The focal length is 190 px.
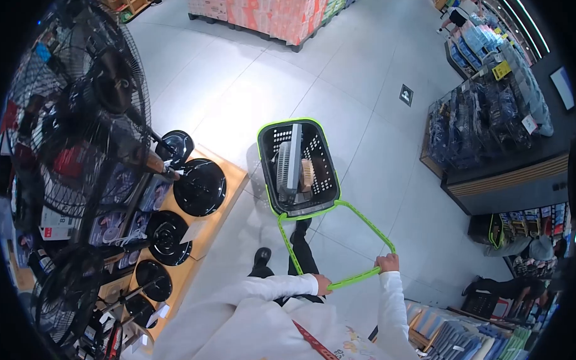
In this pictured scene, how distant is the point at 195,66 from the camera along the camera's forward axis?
1.418 m

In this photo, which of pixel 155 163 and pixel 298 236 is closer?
pixel 155 163

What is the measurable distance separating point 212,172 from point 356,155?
1082mm

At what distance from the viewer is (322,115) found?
58.97 inches

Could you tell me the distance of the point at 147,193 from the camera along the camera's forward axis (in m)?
0.882

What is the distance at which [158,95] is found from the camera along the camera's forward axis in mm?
1333

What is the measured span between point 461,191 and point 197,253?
242.0 centimetres

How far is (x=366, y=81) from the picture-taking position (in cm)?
164.8

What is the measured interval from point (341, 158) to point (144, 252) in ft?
5.260

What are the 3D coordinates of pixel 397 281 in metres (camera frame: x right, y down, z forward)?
(0.344, 0.319, 0.471)

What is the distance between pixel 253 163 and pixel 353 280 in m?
1.081

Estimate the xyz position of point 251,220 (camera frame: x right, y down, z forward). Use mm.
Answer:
(-253, 281, 1301)

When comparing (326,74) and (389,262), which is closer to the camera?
(389,262)

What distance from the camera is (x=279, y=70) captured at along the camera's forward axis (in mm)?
1518

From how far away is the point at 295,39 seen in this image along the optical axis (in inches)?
55.59

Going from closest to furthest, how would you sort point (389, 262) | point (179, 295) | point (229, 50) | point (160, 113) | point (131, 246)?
point (389, 262) < point (131, 246) < point (179, 295) < point (160, 113) < point (229, 50)

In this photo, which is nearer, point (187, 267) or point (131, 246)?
point (131, 246)

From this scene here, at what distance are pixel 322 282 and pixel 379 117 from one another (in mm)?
1581

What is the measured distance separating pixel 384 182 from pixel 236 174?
3.732 ft

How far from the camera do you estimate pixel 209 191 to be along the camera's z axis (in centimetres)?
116.9

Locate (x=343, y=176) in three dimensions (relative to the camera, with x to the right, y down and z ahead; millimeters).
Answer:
(416, -29, 1419)

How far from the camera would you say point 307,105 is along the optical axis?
1500mm

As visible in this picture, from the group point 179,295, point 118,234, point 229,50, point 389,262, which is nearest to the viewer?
point 389,262
